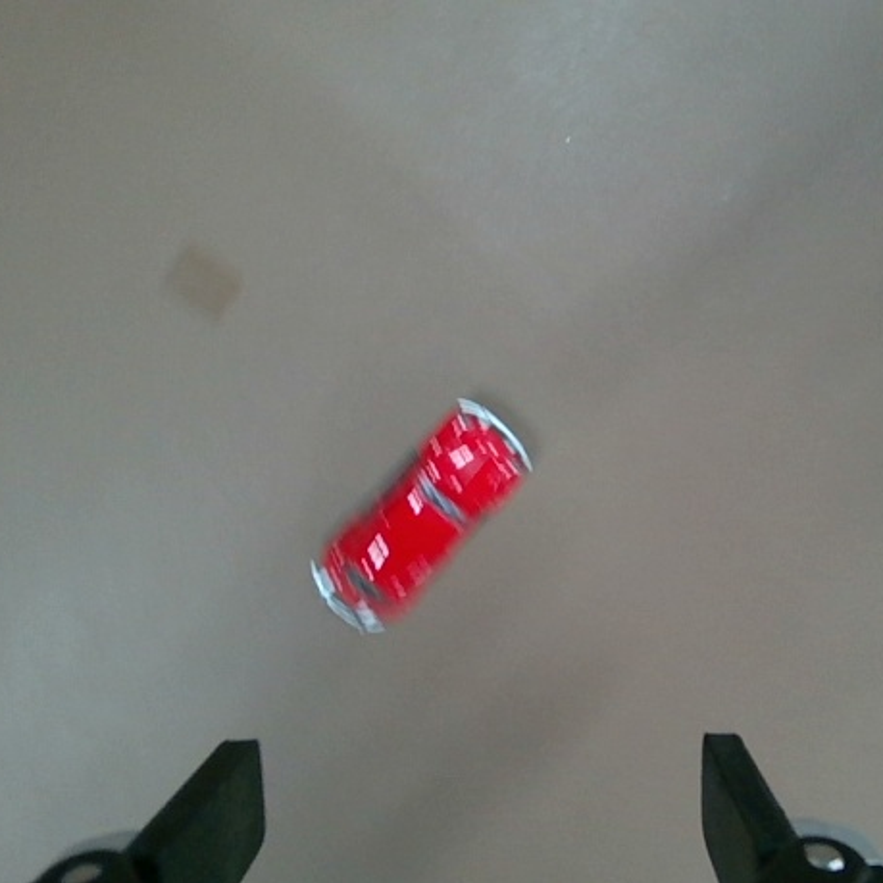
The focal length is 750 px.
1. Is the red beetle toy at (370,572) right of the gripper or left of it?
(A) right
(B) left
B
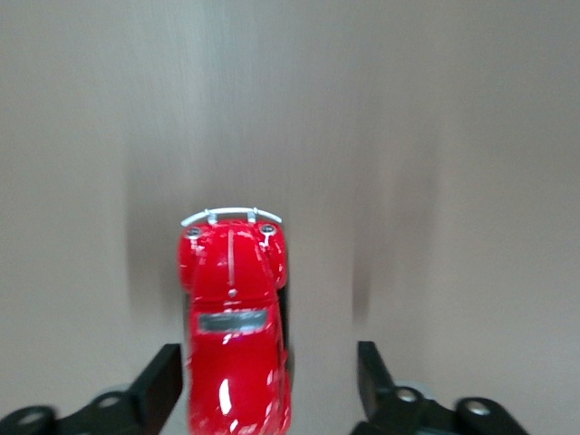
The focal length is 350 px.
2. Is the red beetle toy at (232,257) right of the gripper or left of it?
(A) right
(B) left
B
